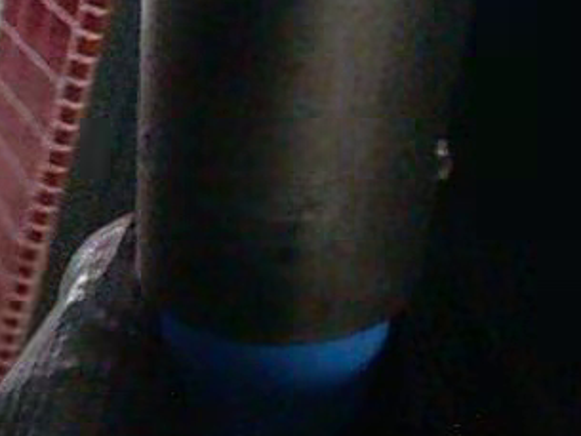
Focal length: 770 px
Prompt: What's the distance to the blue broom handle near [256, 383] from the camera position in millimetres?
Response: 63 mm from the camera.

Prompt: Tell me the distance from the viewpoint to the surface at [336, 400]. Answer in millimetres.
Response: Roughly 65 mm from the viewpoint.

Prompt: Tell me how far into the scene the surface at [151, 353] sits, measured from the camera. Answer in millimetres.
Response: 62 mm, roughly.

Prompt: How far from the blue broom handle near [256, 383] is the surface at [360, 155] in millimetres?
Response: Best guess: 20 mm.

Prompt: Depth of the surface at [69, 299] from the viewer in millimetres?
Response: I'd estimate 68 mm.

Prompt: Hey, which is nearer the camera, the surface at [378, 353] or the surface at [52, 214]?
Response: Closer: the surface at [378, 353]

Prompt: Depth to the surface at [360, 155], please. Answer in millimetres.
Response: Estimated at 57 mm.

